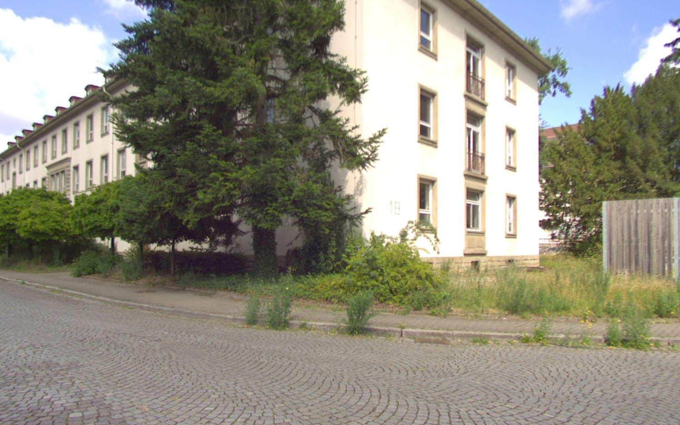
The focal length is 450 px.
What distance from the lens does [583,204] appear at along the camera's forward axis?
93.8 ft

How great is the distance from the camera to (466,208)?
21011 millimetres

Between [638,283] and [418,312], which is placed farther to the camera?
[638,283]

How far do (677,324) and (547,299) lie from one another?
238cm

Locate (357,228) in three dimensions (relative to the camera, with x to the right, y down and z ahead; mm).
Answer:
(553, 540, 15442)

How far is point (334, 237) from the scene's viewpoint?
16.2m

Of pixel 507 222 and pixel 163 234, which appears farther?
pixel 507 222

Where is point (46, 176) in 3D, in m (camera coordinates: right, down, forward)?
(-26.73, -3.23, 39.30)

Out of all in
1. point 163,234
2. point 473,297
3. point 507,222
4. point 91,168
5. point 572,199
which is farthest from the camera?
point 91,168

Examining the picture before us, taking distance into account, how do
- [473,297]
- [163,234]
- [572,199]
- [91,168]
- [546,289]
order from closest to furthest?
[546,289] < [473,297] < [163,234] < [572,199] < [91,168]

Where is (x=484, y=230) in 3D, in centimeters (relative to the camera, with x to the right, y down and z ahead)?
(685, 83, 2241)

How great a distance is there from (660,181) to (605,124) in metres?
4.84

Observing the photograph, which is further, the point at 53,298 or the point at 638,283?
the point at 53,298

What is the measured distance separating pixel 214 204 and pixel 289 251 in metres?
6.68

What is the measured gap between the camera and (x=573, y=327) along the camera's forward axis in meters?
9.14

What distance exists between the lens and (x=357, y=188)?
15.6 meters

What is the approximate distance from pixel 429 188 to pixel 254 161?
363 inches

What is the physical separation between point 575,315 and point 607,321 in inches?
22.6

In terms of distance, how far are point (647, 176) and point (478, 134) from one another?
38.3 feet

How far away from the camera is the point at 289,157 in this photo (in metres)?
11.6

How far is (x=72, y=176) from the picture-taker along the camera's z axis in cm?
3511

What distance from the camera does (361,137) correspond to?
42.4ft

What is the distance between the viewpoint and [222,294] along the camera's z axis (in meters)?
12.9
